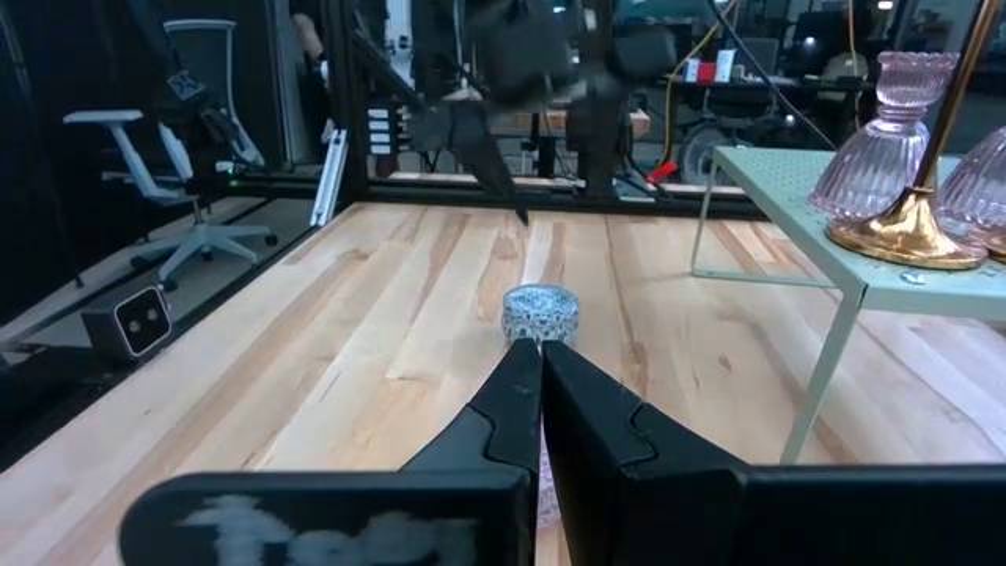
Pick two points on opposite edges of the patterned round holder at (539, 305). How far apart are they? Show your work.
True size ≈ 5.7 cm
Opposite edges: (504, 311), (577, 316)
Size in pixels = √((577 - 504)² + (316 - 311)²) = 73 px
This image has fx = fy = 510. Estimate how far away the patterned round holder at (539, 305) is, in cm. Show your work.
Distance = focal length × true size / size in pixels = 510 × 5.7 / 73 = 39.8 cm
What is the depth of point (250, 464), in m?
0.30
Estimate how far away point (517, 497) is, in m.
0.04
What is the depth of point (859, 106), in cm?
344.9
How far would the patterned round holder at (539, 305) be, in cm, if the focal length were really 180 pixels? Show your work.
Distance = focal length × true size / size in pixels = 180 × 5.7 / 73 = 14.1 cm
